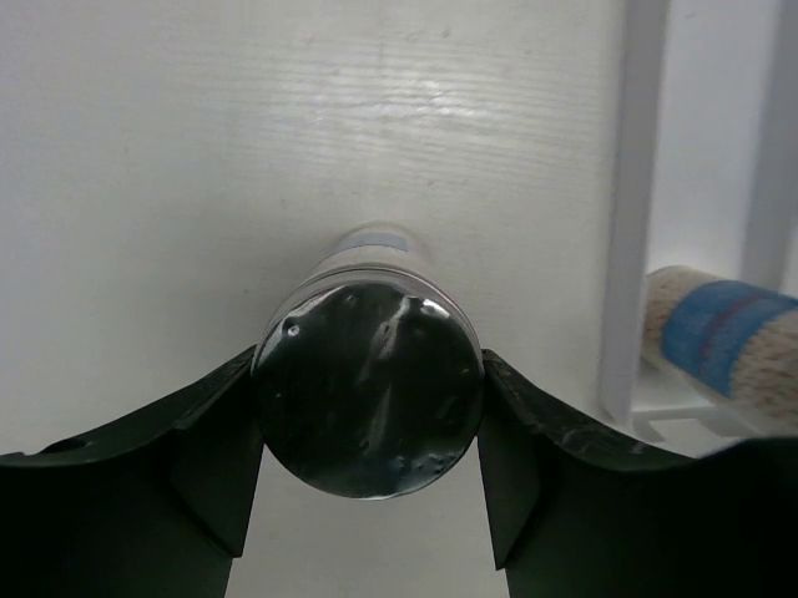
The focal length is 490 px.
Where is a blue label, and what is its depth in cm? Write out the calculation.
Position in the image: (713, 323)
Edge pixels: (686, 371), (752, 287)
Span in pixels = sqrt((752 - 686)^2 + (371 - 287)^2) = 107 px
Physical span: about 4.8 cm
Distance from the camera = focal length * physical span / span in pixels = 490 * 4.8 / 107 = 22.0 cm
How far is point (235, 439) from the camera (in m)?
0.11
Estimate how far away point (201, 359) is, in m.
0.28
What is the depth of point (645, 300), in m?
0.27
